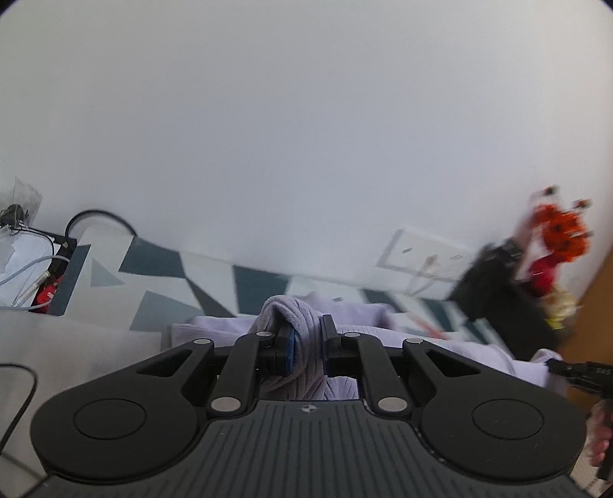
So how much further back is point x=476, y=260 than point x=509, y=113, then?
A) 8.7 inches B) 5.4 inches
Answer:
A
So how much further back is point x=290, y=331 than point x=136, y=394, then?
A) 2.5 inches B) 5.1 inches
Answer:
A
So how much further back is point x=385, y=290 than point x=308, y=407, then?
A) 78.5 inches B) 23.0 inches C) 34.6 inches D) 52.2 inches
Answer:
B
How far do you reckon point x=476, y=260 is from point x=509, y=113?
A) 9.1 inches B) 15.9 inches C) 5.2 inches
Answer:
B
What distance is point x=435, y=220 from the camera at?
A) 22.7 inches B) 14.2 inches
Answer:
A
